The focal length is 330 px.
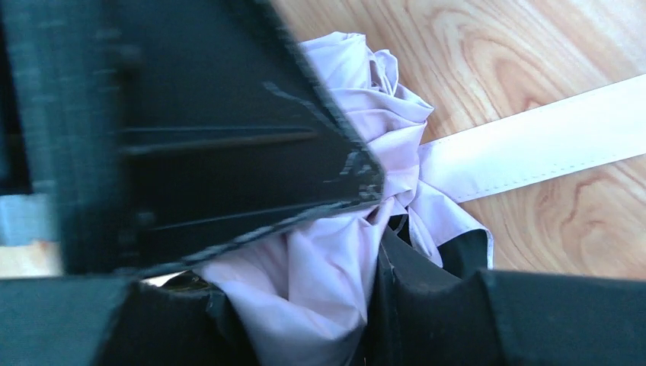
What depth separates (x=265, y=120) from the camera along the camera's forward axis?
0.076 m

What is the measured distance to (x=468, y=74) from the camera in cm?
14.2

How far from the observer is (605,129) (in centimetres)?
13.0

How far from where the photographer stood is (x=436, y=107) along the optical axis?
14.6 cm

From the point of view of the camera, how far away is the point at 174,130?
0.063 m

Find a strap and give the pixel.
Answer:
(548,146)

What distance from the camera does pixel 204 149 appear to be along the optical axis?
0.067 m

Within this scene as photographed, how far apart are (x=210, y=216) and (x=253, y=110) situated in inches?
1.01

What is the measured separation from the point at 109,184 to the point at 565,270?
16.6cm

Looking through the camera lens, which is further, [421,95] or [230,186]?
[421,95]

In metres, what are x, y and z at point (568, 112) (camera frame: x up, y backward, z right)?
(0.028, -0.133, 0.103)

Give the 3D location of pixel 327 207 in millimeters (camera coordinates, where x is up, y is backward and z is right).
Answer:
(-8, -96, 2)

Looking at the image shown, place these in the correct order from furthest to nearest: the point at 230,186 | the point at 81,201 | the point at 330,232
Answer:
the point at 330,232 → the point at 230,186 → the point at 81,201

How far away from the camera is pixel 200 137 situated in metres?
0.067

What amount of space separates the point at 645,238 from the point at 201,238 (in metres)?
0.167

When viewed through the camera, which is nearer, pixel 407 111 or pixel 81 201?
pixel 81 201

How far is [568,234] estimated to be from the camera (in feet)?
0.445

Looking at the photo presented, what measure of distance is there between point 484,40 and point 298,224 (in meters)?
0.117
